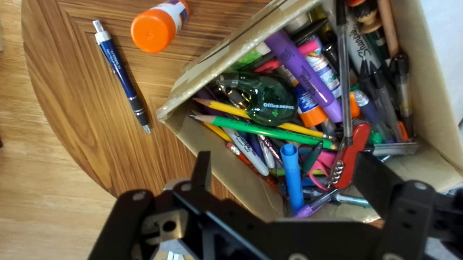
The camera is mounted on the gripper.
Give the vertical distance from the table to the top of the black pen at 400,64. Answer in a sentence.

Measured up from the table, the highest point of the black pen at 400,64 is at 76 millimetres.

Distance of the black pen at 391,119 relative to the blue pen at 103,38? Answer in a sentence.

The vector from the blue pen at 103,38 to the black pen at 391,119 has a length of 307 millimetres.

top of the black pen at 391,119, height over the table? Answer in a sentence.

Measured up from the table, the highest point of the black pen at 391,119 is at 76 millimetres.

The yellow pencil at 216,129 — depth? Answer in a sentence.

Measured from the camera, the yellow pencil at 216,129 is 280 millimetres away.

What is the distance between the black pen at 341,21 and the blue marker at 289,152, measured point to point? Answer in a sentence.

Measured point to point, the black pen at 341,21 and the blue marker at 289,152 are 130 millimetres apart.

